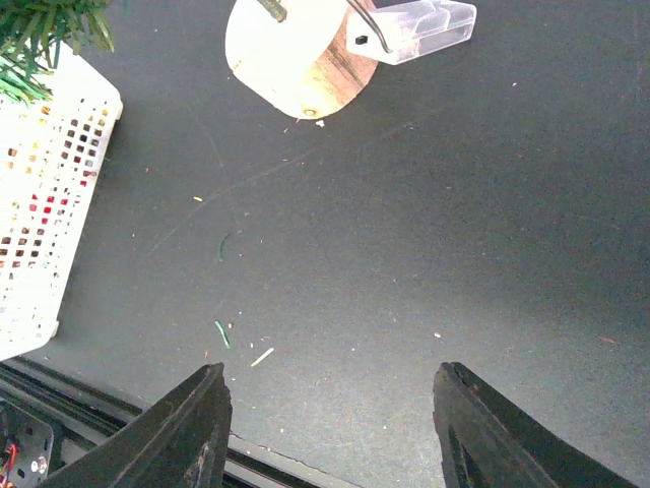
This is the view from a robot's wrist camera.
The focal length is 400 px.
> Estimate the camera's range to point 45,236. (Unit: m) Roughly is fine. Leave out the unit.
0.37
> How far into the scene is point 136,103, counting from the camera (m)? Roughly is fine. Leave out the unit.
0.40
> Work out how far point 542,308 is from point 136,103. (Unit: m) Roughly is fine. Leave out the unit.
0.40
> Say the depth of point 258,120. (Unit: m) Roughly is fine. Leave out the unit.
0.31
> How much farther than point 462,408 is point 22,340 from the camera (m)? Roughly is fine. Leave out the unit.
0.30
> Find the distance between point 195,332 and the camera. (Unit: m) Roughly is fine. Leave out the unit.
0.31
